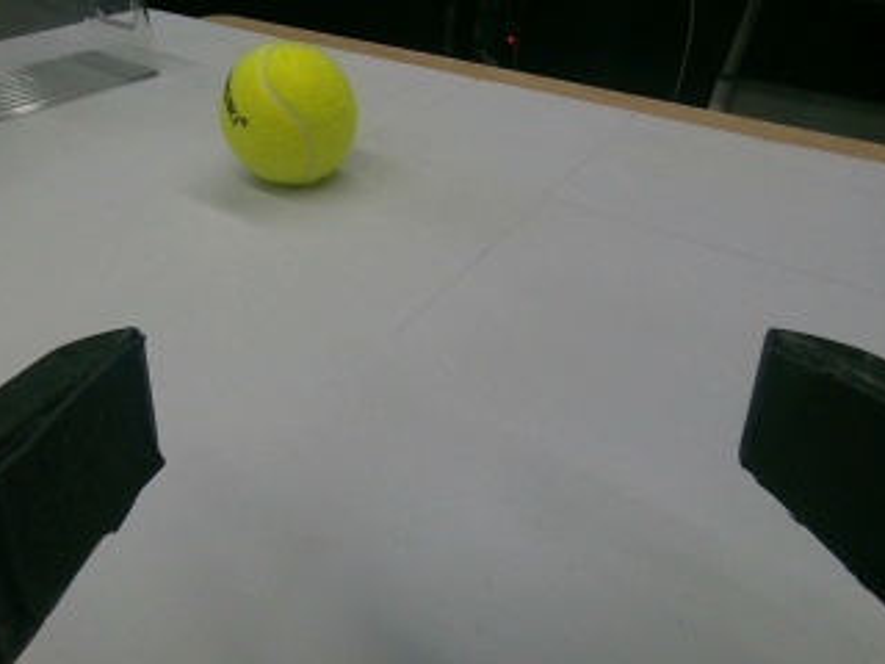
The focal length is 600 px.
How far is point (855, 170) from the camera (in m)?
0.33
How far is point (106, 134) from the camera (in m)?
0.36
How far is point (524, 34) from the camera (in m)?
1.74
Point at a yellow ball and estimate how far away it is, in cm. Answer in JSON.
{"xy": [286, 103], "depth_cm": 26.3}
